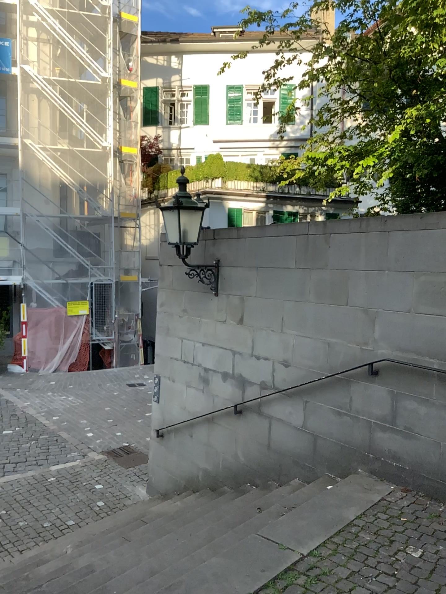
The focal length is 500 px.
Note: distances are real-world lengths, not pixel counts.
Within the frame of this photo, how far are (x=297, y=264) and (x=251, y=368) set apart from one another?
1.18m

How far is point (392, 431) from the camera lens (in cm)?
373

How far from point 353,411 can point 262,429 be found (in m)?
1.06

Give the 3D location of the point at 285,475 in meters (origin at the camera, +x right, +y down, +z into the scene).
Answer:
(0.57, 1.67, 4.48)

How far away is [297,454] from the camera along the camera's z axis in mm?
4445

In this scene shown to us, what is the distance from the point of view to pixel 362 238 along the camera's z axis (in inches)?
158

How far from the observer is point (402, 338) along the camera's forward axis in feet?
12.2

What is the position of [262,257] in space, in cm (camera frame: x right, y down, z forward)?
(40, -32, 490)

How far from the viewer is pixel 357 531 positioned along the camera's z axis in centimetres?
311

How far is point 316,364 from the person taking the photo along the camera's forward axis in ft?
14.4

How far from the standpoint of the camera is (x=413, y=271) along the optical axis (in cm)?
364

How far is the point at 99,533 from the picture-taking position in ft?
14.2

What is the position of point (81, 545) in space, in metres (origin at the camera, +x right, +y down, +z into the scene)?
(-1.23, 2.23, 4.35)

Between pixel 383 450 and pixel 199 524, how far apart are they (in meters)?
1.48

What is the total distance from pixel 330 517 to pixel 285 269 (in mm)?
2202

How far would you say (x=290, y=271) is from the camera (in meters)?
4.64
